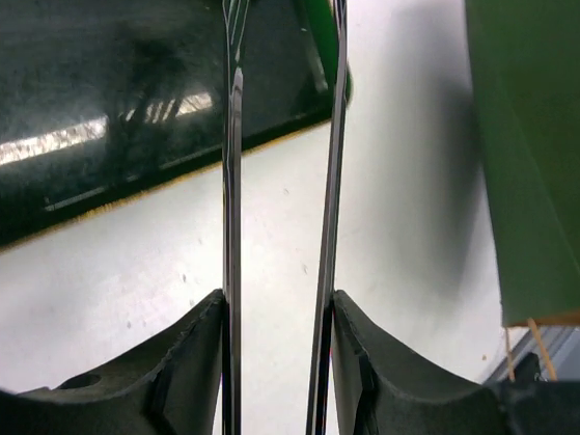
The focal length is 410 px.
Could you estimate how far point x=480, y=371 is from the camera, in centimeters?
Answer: 49.1 cm
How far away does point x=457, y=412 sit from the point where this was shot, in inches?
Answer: 1.6 in
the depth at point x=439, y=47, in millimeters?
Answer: 411 mm
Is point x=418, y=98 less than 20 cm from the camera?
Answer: no
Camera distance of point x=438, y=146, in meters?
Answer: 0.419 m
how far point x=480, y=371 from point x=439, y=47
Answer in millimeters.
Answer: 386 mm
